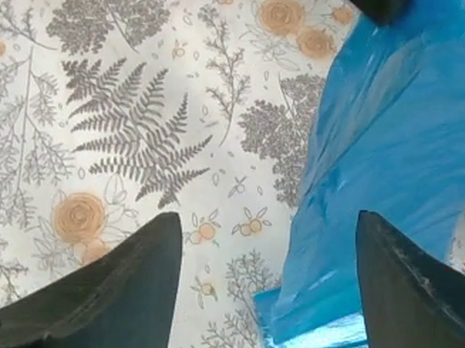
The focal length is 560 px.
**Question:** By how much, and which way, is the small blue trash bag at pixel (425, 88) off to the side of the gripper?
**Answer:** Should be 40 millimeters right.

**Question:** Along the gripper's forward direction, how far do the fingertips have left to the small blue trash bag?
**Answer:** 24 millimeters or so.

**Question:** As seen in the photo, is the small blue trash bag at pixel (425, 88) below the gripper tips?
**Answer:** No.

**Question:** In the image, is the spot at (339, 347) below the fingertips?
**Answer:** Yes.

